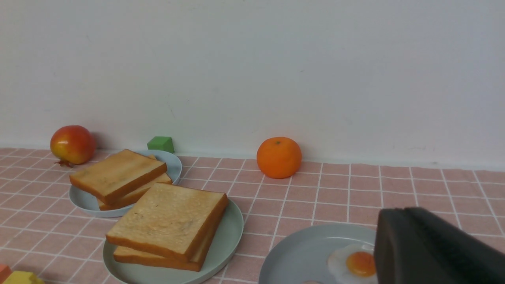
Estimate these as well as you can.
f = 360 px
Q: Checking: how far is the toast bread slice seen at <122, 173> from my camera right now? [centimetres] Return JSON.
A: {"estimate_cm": 59.7}
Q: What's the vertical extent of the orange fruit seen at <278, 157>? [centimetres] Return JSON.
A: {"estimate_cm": 6.0}
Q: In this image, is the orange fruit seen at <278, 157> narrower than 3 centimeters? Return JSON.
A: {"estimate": false}
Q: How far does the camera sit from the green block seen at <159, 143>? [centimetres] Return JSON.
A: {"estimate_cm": 68.4}
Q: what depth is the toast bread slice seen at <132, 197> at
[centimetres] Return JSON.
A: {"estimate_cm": 57.3}
